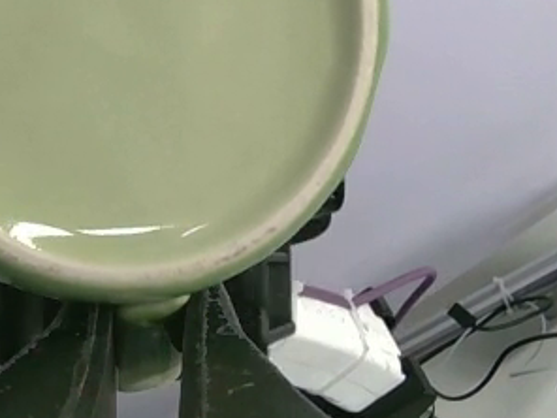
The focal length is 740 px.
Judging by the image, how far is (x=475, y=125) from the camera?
2.865 feet

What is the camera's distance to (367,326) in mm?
519

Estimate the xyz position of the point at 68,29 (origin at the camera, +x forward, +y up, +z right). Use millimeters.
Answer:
(97, 24, -29)

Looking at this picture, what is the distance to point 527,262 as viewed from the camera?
94.7cm

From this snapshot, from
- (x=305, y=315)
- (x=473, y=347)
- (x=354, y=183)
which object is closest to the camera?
(x=305, y=315)

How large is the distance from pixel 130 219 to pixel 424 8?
28.96 inches

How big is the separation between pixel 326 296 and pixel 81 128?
40.9 centimetres

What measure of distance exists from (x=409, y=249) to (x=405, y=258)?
15mm

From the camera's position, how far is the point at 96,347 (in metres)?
0.098

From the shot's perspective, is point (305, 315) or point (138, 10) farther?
point (305, 315)

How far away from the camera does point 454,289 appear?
969 mm

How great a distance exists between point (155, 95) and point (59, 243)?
2.5 cm

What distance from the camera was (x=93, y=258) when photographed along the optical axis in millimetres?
101

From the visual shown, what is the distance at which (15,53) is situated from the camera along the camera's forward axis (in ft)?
0.313

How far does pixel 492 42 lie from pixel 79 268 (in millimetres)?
794

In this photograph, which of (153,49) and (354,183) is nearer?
(153,49)

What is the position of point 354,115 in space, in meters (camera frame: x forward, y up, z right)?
(0.113, 0.014, 0.011)

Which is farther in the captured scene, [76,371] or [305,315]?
[305,315]

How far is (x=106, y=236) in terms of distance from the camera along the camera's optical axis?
0.338 ft

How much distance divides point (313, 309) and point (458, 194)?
0.490 m

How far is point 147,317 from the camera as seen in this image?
112mm

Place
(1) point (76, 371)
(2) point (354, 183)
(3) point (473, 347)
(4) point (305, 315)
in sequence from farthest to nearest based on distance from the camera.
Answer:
(3) point (473, 347) → (2) point (354, 183) → (4) point (305, 315) → (1) point (76, 371)

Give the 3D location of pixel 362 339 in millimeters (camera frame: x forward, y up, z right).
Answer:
(502, -87, 54)
